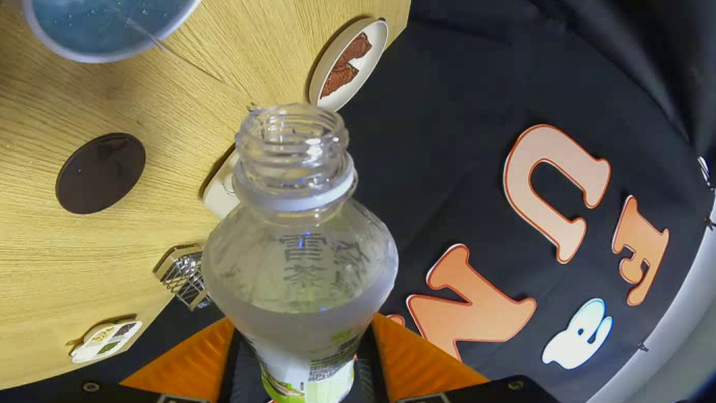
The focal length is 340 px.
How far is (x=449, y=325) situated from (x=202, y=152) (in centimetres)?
62.3

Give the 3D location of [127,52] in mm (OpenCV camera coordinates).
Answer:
(-87, -65, 96)

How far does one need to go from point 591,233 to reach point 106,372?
1.339 meters

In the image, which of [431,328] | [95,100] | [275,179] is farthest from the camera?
[431,328]

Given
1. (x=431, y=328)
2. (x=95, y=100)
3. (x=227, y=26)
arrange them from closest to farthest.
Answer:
(x=95, y=100) < (x=227, y=26) < (x=431, y=328)

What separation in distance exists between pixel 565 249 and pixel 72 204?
0.943 metres

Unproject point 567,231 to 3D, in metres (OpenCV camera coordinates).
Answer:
(0.530, 0.096, 0.740)

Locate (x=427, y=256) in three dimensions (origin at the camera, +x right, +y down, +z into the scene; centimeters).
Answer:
(14.7, 13.2, 70.3)

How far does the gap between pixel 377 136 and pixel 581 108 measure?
0.644m

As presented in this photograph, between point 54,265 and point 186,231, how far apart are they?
263 mm

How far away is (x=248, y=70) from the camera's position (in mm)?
358

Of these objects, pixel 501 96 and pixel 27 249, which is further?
pixel 501 96

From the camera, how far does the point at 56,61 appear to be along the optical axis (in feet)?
0.447

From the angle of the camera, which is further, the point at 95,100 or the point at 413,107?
the point at 413,107

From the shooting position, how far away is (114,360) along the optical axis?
0.618 m

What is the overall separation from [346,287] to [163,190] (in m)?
0.389

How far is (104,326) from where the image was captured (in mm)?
465

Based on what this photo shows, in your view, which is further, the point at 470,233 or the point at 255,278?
the point at 470,233

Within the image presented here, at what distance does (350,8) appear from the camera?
0.428 meters

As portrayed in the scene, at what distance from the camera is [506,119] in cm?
77.6

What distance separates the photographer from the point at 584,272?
28.56 inches

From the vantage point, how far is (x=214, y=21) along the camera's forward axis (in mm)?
245

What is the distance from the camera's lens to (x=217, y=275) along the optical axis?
0.296ft
